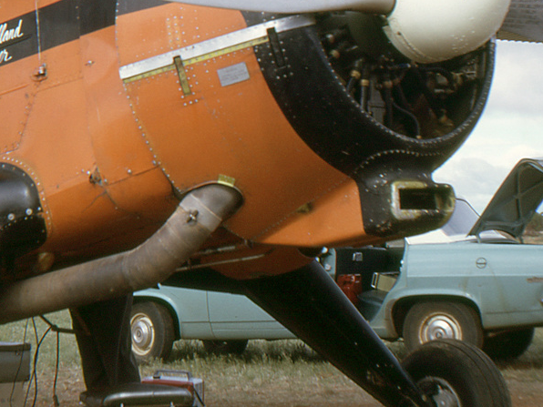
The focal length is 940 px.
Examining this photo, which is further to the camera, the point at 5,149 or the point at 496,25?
the point at 5,149

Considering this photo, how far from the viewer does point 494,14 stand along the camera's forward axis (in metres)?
3.71

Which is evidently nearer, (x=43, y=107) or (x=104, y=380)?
(x=43, y=107)

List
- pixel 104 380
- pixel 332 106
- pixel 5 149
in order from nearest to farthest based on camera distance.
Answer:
pixel 332 106 < pixel 5 149 < pixel 104 380

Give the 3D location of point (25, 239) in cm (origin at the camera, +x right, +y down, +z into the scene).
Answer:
(-113, 17, 426)

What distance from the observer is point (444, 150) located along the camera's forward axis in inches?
164

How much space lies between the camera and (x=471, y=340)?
10756 millimetres

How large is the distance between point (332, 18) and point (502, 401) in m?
2.70

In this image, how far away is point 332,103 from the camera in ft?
12.2

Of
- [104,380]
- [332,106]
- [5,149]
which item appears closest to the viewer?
[332,106]

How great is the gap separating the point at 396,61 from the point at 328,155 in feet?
1.61

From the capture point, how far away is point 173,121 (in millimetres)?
3882

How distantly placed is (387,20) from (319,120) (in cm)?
47

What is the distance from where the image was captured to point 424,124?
4289mm

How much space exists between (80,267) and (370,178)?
55.3 inches

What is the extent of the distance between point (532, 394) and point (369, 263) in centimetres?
270

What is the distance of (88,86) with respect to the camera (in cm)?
412

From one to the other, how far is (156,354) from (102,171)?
7.44 metres

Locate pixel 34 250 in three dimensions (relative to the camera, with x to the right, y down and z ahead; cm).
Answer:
(-112, 23, 437)

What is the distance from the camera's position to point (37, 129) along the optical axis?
430 cm

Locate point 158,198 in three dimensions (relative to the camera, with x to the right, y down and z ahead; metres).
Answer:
(-0.49, -0.02, 4.11)

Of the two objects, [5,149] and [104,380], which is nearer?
[5,149]

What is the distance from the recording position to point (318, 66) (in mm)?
3658
